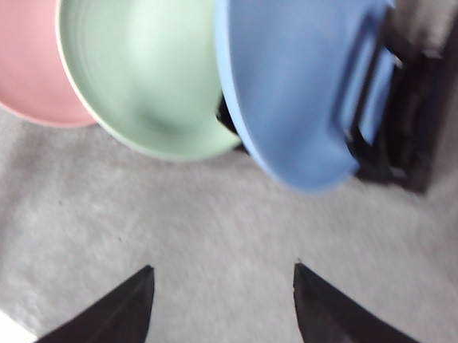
I'm trying to aim at the blue plate at (x=294, y=57) — tell me the sideways and up/down shift. (Unit: cm)
right by 4.7, then up by 6.8
Determine the axial distance between the fingertips and the green plate at (x=138, y=57). (Unit: cm)
24.1
Which vertical adjustment, up or down in the camera picture, aims the jaws straight at the green plate at (x=138, y=57)?
up
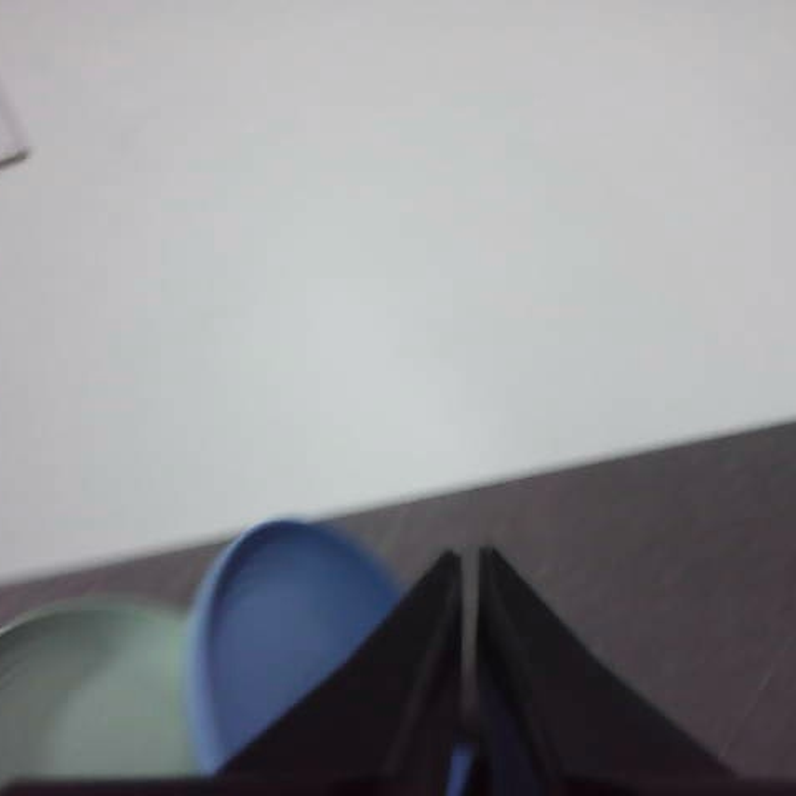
I'm trying to aim at the green plate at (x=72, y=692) — tell me the sideways and up/down shift. (Unit: cm)
left by 22.9, then down by 24.7
Determine the axial distance between the fingertips and the green plate. (Unit: cm)
24.1
